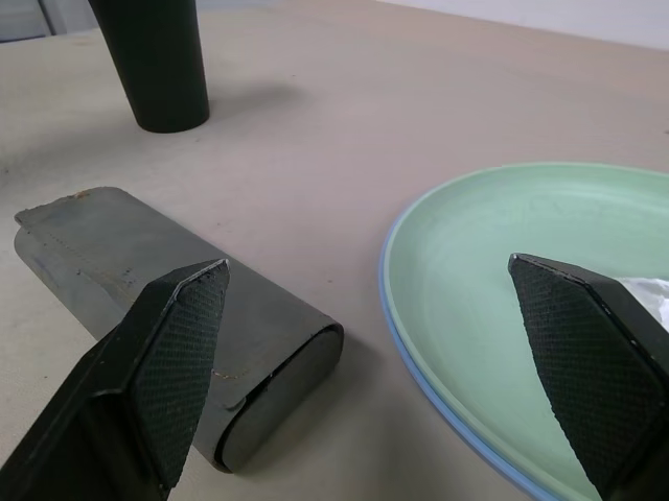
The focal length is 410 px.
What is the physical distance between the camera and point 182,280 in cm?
7.9

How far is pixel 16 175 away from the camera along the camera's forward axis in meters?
0.29

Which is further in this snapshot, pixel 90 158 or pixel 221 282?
pixel 90 158

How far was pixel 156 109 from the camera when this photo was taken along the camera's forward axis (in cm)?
32.6

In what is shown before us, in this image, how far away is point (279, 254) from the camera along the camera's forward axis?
21.7 centimetres

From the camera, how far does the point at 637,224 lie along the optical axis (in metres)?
0.21

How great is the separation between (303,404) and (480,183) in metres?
0.16

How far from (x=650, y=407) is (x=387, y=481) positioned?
0.299 feet

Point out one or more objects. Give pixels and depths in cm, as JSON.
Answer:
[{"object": "light blue plate", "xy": [415, 359], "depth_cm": 12.5}, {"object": "mint green plate", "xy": [460, 271], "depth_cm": 19.4}]

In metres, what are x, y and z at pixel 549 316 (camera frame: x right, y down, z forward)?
(0.045, 0.014, 0.084)

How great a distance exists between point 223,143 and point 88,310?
0.20 m

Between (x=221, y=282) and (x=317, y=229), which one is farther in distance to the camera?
(x=317, y=229)

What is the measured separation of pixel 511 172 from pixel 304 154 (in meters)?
0.14

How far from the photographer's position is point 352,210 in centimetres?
24.6

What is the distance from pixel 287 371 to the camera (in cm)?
13.4

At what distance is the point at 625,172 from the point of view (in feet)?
0.75

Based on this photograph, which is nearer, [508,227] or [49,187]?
[508,227]

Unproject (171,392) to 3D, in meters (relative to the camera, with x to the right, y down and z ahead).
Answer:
(-0.027, 0.024, 0.069)
